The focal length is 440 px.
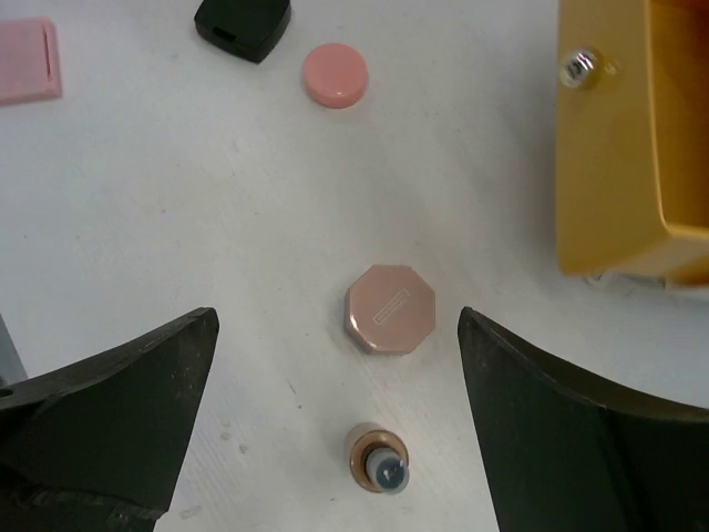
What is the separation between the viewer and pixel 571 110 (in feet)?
0.83

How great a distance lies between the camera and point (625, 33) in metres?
0.22

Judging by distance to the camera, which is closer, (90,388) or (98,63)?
(90,388)

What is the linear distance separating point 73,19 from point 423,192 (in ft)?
1.12

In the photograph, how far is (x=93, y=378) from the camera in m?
0.09

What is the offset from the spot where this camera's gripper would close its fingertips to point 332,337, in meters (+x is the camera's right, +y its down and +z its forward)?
(-0.010, 0.033, 0.180)

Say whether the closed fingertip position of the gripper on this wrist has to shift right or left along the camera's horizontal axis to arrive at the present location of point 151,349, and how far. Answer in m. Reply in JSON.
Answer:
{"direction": "left", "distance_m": 0.043}

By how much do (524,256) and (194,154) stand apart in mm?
285

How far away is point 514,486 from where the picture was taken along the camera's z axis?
10.1cm

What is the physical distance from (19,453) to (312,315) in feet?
0.88

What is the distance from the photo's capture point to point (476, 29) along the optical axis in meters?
0.41

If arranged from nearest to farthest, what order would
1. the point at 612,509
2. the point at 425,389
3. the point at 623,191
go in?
the point at 612,509
the point at 623,191
the point at 425,389

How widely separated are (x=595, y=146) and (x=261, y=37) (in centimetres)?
28.3

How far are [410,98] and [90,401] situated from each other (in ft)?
1.21

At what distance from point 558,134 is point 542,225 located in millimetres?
117

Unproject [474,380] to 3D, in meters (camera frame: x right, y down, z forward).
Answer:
(0.037, 0.033, 0.134)

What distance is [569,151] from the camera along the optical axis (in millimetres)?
253

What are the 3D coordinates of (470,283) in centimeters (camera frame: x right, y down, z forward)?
(9.3, 0.9, 34.9)

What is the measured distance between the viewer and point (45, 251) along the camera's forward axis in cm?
32.7

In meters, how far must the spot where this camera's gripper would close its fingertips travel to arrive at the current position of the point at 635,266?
0.17

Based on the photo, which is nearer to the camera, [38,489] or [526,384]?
[38,489]

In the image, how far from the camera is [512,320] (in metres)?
0.34

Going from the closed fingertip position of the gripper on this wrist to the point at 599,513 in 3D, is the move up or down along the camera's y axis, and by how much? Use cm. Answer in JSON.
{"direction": "down", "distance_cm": 2.3}

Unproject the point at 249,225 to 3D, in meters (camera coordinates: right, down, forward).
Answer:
(-0.084, -0.037, 0.345)

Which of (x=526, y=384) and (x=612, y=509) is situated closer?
(x=612, y=509)

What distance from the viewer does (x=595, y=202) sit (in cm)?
23.2

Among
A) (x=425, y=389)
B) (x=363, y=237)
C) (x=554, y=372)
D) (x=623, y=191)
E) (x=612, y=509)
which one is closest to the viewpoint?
(x=612, y=509)
